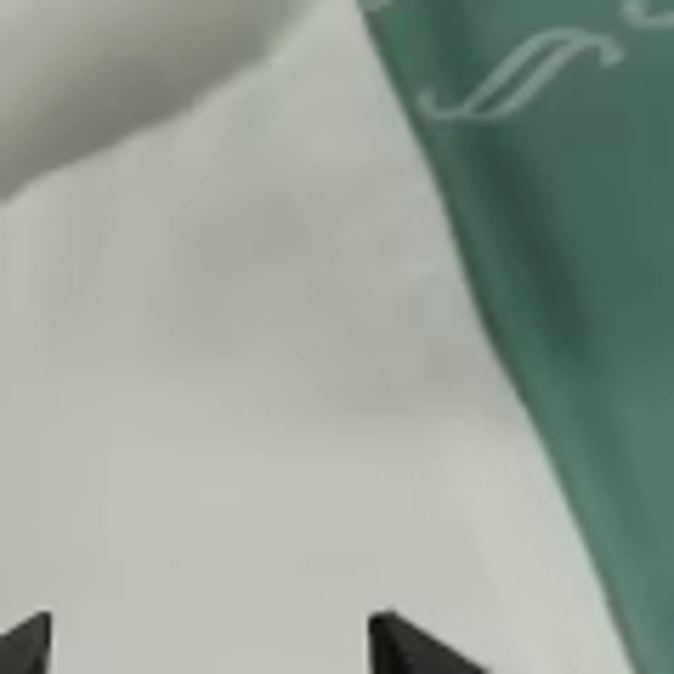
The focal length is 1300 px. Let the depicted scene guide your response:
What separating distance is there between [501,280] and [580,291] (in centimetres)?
1.4

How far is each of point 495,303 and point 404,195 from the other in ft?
0.079

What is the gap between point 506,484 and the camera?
22.9cm

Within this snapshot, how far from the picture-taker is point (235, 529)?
0.258m

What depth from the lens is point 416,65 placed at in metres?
0.216

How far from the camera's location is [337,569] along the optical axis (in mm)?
249

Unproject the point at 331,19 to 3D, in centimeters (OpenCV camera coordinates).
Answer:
(-0.1, -5.4, 22.4)

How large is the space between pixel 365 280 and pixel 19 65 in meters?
0.084

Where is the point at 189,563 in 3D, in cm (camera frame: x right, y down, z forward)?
(-3.0, 4.7, 26.5)

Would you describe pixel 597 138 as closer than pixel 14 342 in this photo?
Yes

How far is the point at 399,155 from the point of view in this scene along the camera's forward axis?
224mm

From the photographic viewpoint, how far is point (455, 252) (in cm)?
22.4

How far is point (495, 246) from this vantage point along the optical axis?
0.219 meters

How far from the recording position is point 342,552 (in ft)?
0.811

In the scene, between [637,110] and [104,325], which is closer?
[637,110]

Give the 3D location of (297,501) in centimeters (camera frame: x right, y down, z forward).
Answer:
(-0.8, 3.2, 25.0)

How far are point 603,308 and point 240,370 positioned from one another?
7.1 cm

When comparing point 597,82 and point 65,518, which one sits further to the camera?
point 65,518

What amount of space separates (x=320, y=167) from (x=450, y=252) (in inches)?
1.10

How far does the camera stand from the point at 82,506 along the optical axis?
10.85 inches
